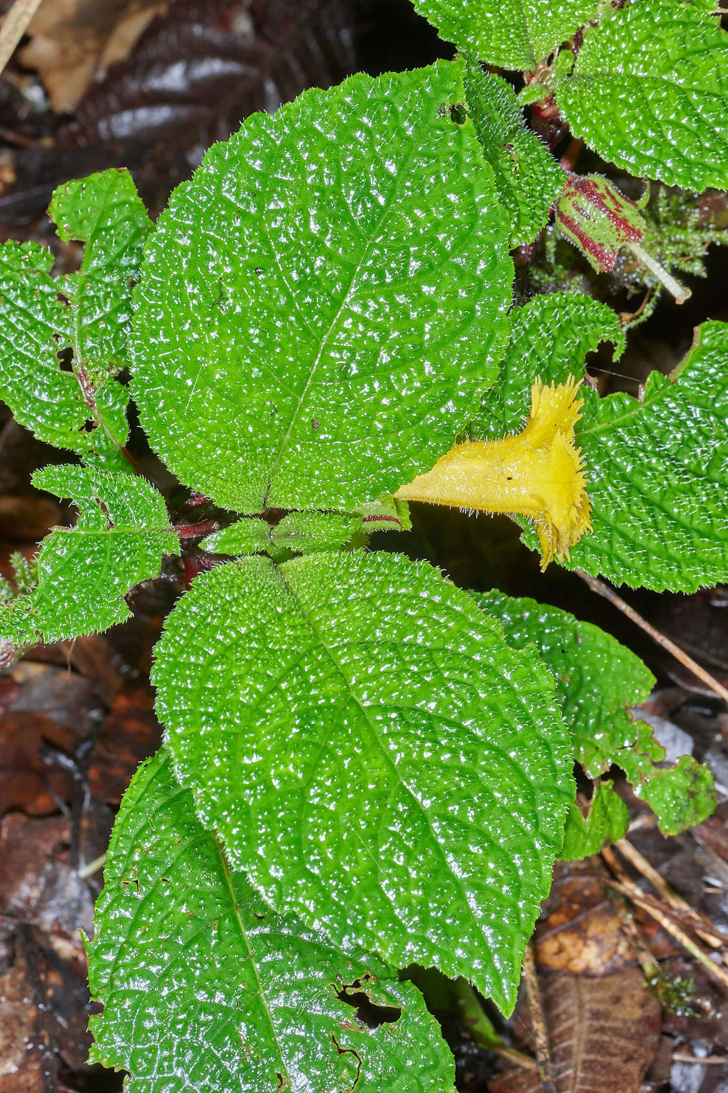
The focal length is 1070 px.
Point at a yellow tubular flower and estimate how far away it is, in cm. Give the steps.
Position in the image: (521, 472)
Edges: (396, 496), (580, 459)
Size in the image = √((580 − 396)² + (496 − 459)²) = 188 px
Actual size ≈ 3.5 cm
Depth = focal length × actual size / size in the image = 1070 × 3.5 / 188 = 19.9 cm
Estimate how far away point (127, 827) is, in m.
0.204
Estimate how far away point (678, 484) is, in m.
0.206
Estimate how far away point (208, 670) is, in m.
0.190
